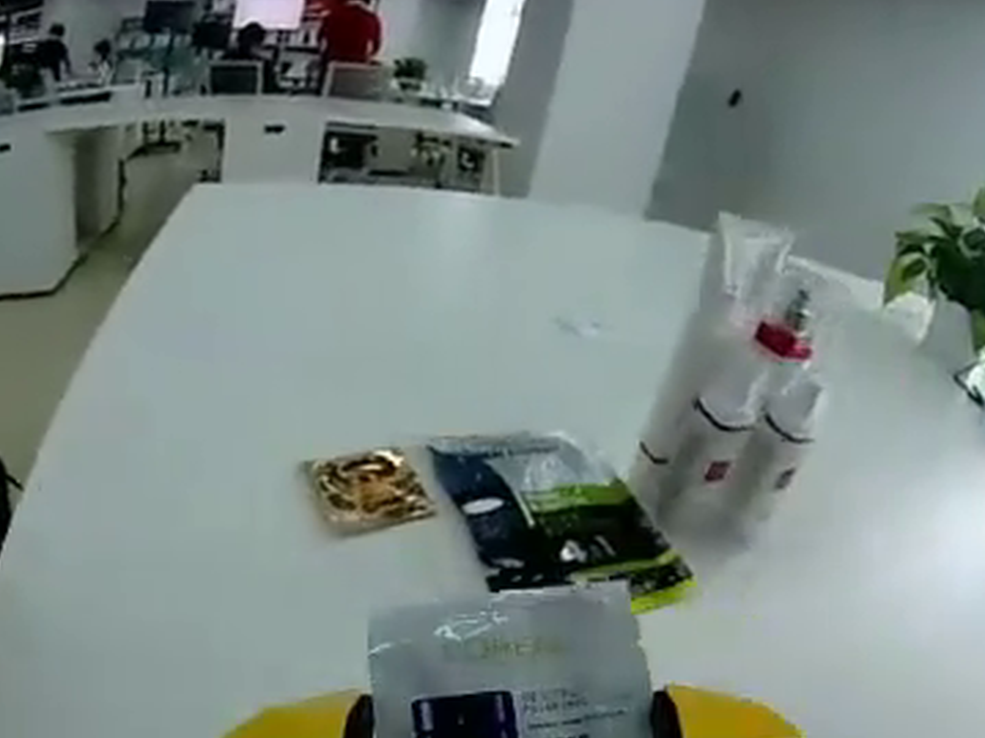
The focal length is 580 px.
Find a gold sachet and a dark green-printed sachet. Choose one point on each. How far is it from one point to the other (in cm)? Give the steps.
Gold sachet: at (366, 486), depth ≈ 31.1 cm
Dark green-printed sachet: at (561, 519), depth ≈ 31.7 cm
Difference in the image plane ≈ 10.8 cm
Depth difference = 31.7 - 31.1 = 0.6 cm
Distance = sqrt(difference in the image plane^2 + depth difference^2) = sqrt(10.8^2 + 0.6^2) = 10.8 cm
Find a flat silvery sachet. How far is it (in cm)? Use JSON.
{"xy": [508, 684], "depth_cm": 10.8}
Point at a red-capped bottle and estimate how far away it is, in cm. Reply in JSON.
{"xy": [780, 341], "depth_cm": 30.1}
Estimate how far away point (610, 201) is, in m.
2.673
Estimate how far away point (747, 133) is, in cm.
268.6
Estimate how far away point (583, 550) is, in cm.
30.2
